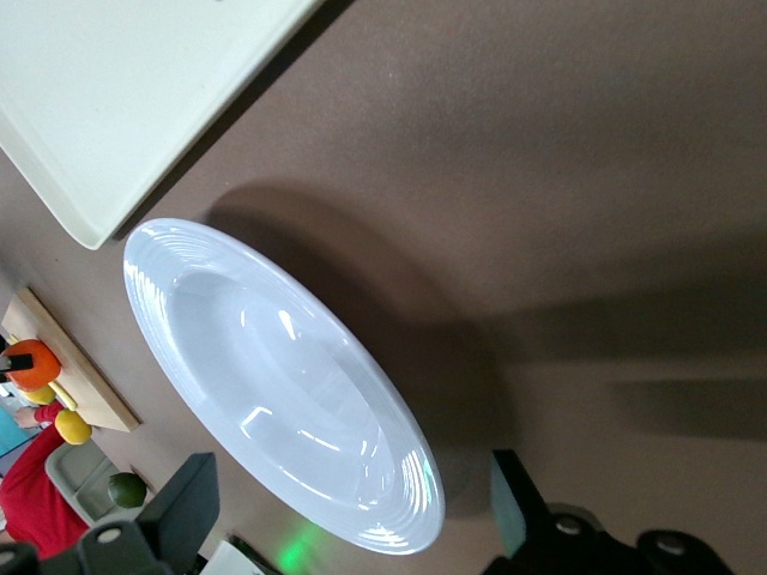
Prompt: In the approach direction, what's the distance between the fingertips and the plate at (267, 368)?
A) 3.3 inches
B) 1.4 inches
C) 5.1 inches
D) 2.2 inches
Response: C

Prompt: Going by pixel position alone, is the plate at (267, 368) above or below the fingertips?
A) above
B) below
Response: A

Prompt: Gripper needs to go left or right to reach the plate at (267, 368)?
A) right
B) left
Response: B

